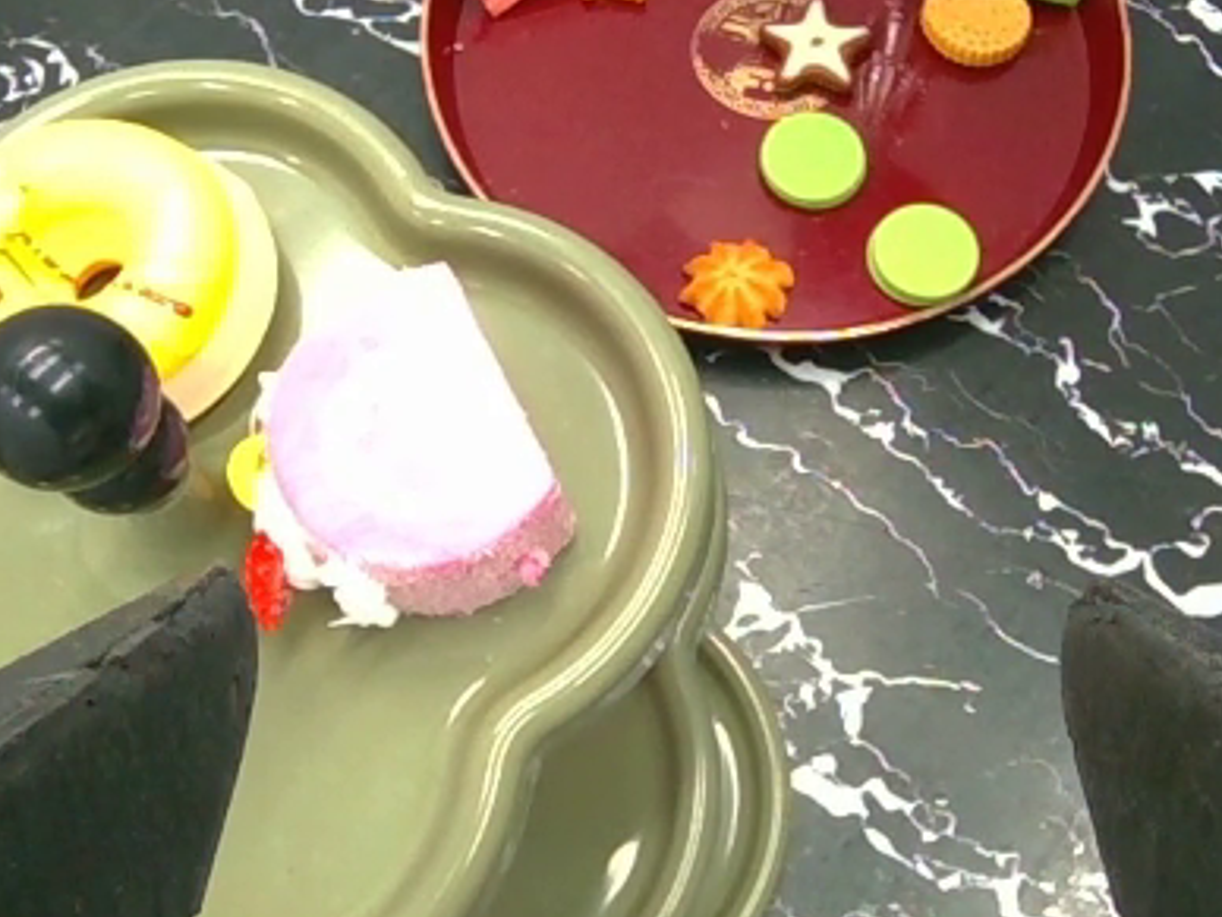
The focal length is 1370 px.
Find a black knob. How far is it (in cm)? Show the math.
Position in the image: (74, 423)
Edge pixels: (48, 490), (109, 321)
Size in pixels = √((109 − 48)² + (490 − 321)²) = 180 px
True size ≈ 2.7 cm
Depth = focal length × true size ÷ size in pixels = 1370 × 2.7 ÷ 180 = 20.6 cm
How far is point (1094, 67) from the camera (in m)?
0.595
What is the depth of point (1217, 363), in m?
0.555
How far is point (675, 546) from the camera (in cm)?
25.7
